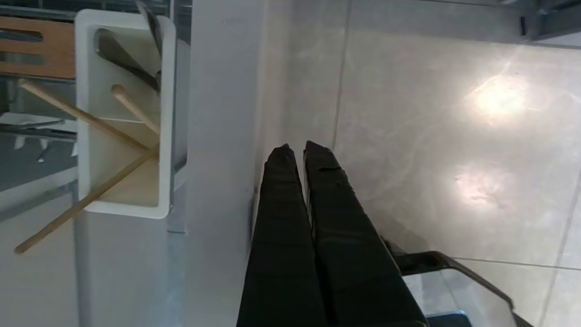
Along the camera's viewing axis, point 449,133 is 870 mm out.
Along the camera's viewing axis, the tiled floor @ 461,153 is 880 mm out.
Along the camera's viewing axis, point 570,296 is 964 mm out.
